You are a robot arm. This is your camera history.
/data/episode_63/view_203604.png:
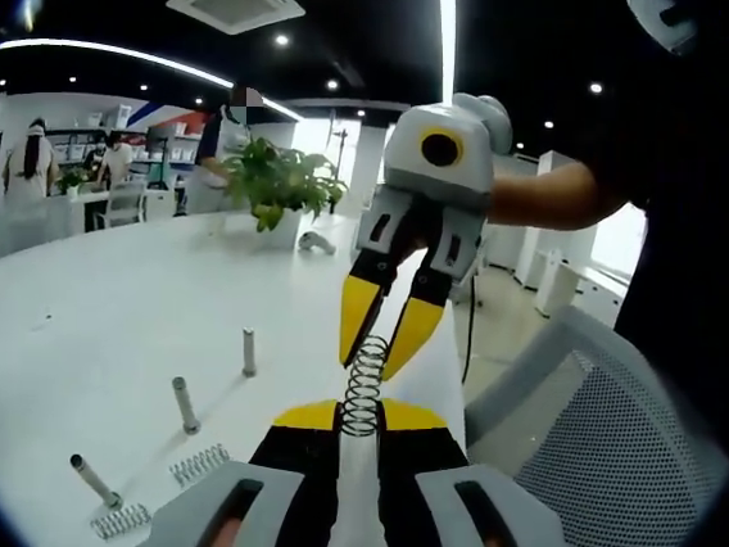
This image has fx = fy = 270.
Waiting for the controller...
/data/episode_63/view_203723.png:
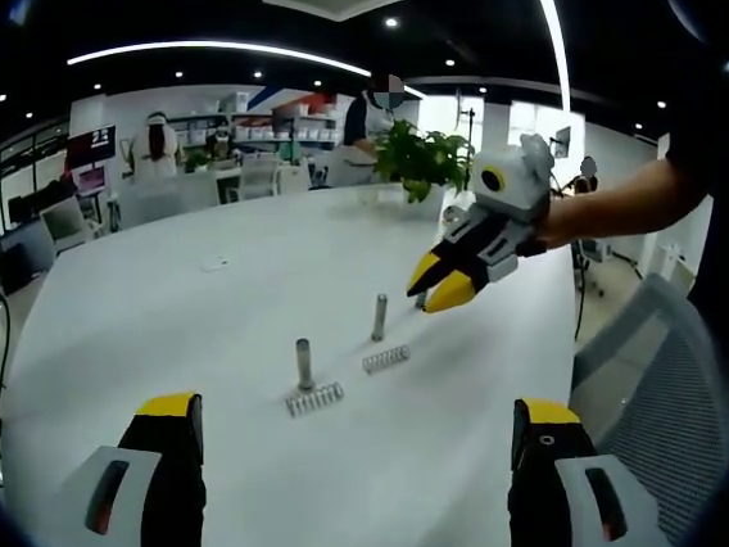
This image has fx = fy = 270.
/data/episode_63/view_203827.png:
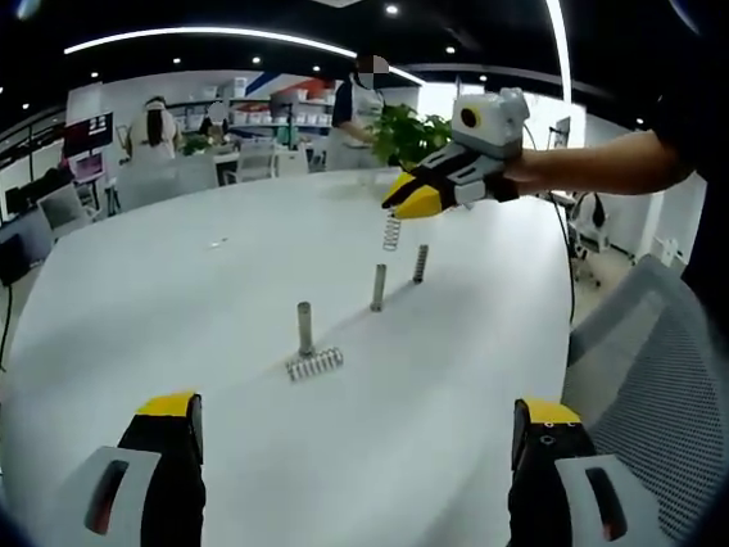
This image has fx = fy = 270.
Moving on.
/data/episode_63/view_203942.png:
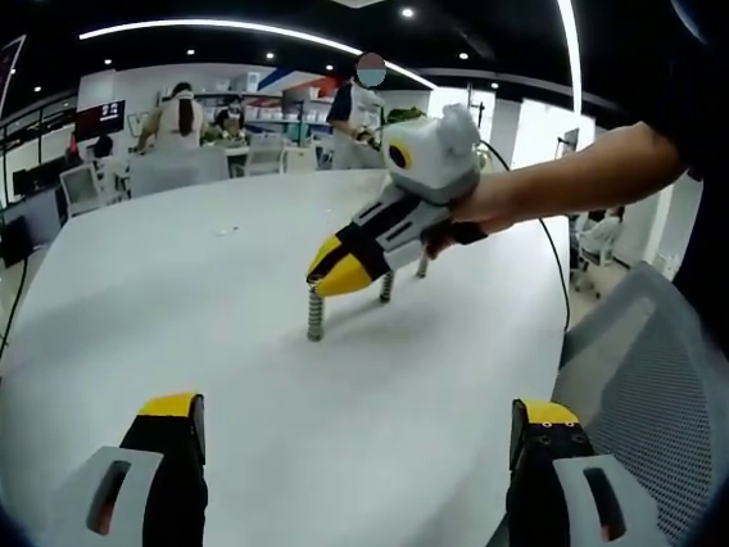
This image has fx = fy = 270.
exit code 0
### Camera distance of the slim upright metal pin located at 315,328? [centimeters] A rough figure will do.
It's about 26 centimetres away.

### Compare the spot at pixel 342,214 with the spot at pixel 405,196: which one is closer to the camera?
The spot at pixel 405,196, by the look of it.

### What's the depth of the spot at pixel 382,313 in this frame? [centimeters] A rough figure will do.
That's 32 centimetres.

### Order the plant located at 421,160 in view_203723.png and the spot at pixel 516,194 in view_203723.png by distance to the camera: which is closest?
The spot at pixel 516,194 in view_203723.png.

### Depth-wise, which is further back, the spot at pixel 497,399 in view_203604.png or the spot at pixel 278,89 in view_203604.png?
Farther: the spot at pixel 278,89 in view_203604.png

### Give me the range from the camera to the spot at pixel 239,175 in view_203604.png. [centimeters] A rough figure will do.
About 71 centimetres.

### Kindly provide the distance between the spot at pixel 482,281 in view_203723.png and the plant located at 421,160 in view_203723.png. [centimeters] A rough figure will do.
67 centimetres

